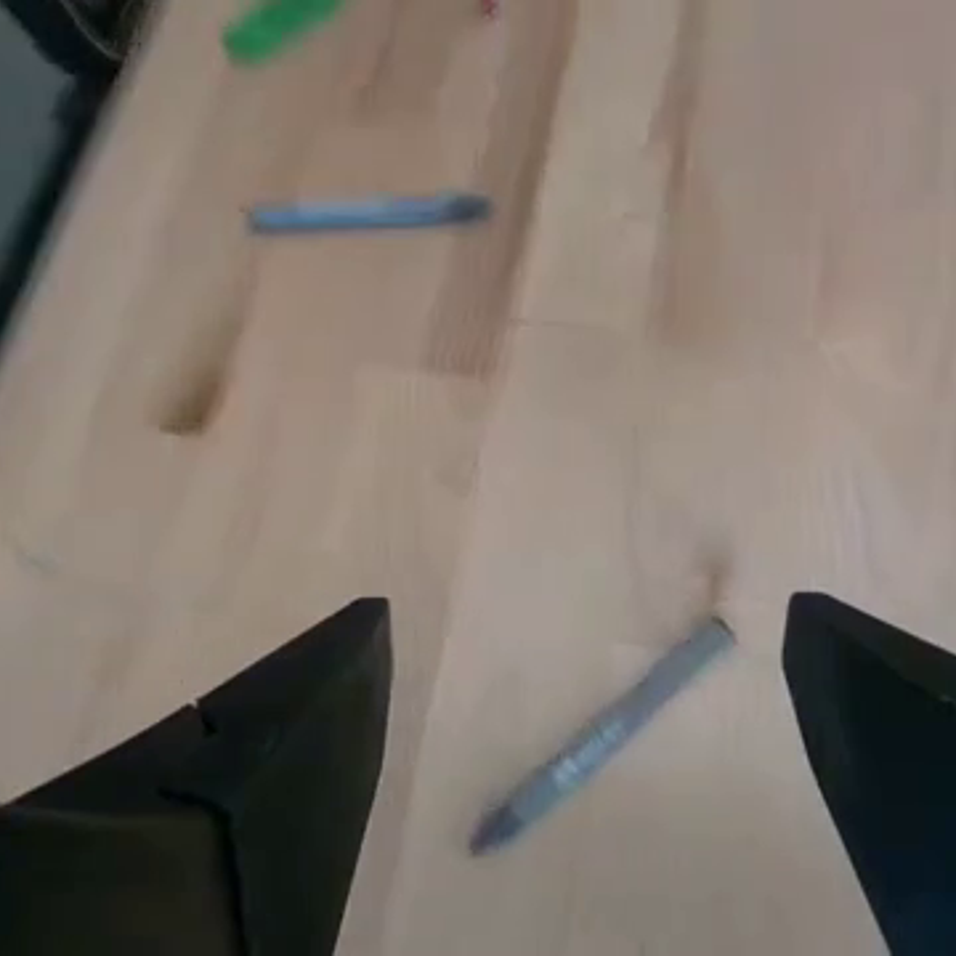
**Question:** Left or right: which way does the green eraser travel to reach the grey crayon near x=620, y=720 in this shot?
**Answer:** right

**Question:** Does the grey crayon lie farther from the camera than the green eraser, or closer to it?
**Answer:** closer

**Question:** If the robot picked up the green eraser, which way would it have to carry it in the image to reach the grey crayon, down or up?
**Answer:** down

